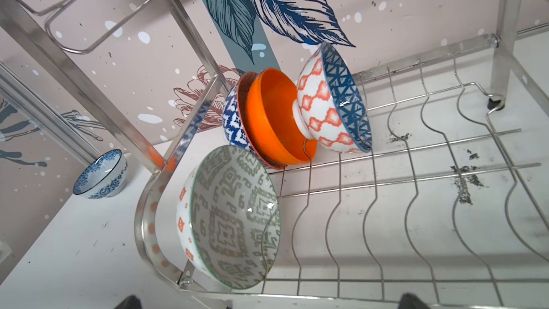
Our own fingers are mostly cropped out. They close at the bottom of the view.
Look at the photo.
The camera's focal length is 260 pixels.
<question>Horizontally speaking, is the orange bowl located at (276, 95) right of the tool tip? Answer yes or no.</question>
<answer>Yes</answer>
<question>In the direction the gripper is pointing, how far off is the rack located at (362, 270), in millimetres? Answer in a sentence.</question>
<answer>The forward distance from the fingertips along the tool axis to the rack located at (362, 270) is 117 millimetres.</answer>
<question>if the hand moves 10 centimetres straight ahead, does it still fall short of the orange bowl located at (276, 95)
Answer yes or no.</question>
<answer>Yes</answer>
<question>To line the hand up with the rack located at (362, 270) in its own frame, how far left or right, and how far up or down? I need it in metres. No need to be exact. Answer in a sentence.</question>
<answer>The alignment correction needed for the rack located at (362, 270) in gripper coordinates is 0.09 metres right and 0.12 metres down.</answer>
